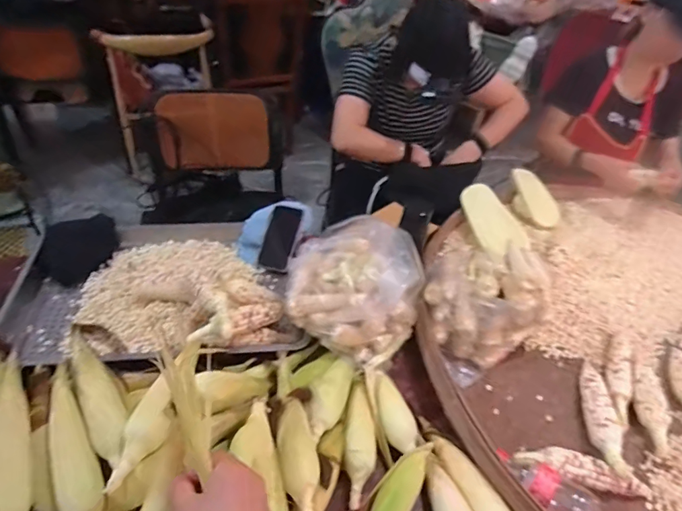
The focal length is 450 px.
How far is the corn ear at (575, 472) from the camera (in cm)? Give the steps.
Edges: (518, 451), (650, 497)
Actual span ≈ 23.0 cm
Span in pixels = √((650 - 518)² + (497 - 451)²) = 140 px
Distance from the camera = focal length × actual span / span in pixels = 450 × 23.0 / 140 = 73.9 cm
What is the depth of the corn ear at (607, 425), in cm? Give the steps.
Edges: (580, 372), (630, 475)
Actual span ≈ 20.9 cm
Span in pixels = √((630 - 580)² + (475 - 372)²) = 114 px
Distance from the camera = focal length × actual span / span in pixels = 450 × 20.9 / 114 = 82.5 cm
